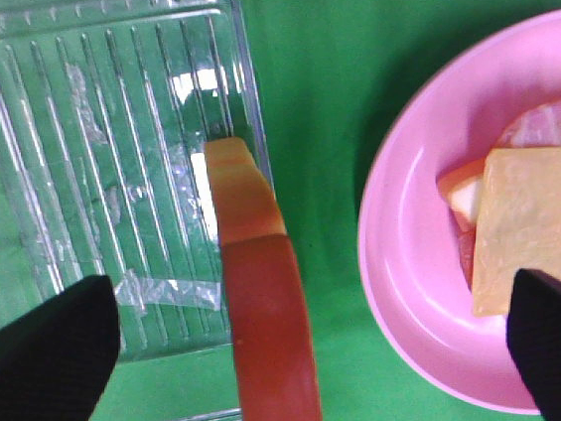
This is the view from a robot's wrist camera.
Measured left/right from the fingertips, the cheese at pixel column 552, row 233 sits 4 in right.
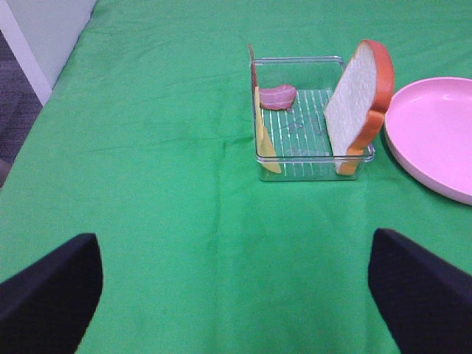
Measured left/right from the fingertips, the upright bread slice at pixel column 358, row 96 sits 6 in right.
